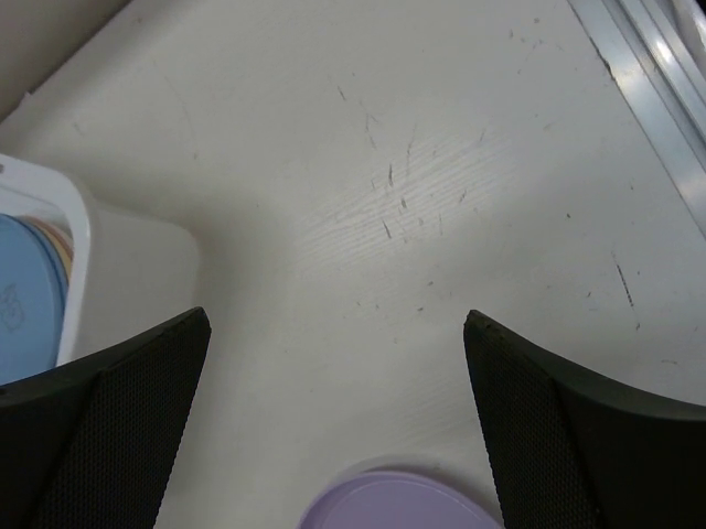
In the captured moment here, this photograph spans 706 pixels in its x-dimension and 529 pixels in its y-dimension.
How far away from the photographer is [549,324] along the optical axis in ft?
1.01

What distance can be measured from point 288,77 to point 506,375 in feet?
1.12

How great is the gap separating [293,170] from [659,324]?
0.30 meters

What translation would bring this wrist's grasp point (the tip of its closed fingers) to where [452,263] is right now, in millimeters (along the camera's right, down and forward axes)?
(82, -22, 181)

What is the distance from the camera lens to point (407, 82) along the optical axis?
0.34 metres

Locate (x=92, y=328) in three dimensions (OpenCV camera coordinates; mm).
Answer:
(-172, 38, 282)

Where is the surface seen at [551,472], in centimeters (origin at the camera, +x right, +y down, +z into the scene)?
(3.9, 4.0, 8.4)

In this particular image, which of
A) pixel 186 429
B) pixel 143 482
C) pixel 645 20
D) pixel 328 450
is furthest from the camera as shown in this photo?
pixel 186 429

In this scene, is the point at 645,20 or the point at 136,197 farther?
the point at 136,197

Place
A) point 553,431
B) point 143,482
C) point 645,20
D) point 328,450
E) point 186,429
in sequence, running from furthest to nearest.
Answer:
point 186,429, point 328,450, point 645,20, point 143,482, point 553,431

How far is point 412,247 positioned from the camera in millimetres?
341

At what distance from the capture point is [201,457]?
1.376 feet

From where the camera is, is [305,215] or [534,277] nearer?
[534,277]

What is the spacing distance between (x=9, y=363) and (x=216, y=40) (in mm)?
392

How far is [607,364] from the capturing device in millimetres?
297

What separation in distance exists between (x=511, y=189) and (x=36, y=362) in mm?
475

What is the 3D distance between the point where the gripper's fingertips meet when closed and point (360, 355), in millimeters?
216

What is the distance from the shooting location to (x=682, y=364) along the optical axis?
281mm

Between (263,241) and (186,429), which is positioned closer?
(263,241)

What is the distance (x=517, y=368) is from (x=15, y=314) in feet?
1.70

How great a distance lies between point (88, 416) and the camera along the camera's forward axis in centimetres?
8.2

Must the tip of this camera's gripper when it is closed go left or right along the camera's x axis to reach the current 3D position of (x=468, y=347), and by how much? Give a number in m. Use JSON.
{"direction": "right", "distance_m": 0.044}

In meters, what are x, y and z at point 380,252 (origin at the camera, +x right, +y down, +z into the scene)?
(0.022, -0.015, 0.350)

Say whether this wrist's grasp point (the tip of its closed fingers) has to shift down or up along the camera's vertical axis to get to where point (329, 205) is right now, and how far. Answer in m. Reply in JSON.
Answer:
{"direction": "up", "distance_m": 0.072}

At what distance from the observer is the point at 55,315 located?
389 millimetres

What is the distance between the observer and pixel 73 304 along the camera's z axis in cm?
27.0

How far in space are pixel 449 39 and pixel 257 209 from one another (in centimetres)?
20.9
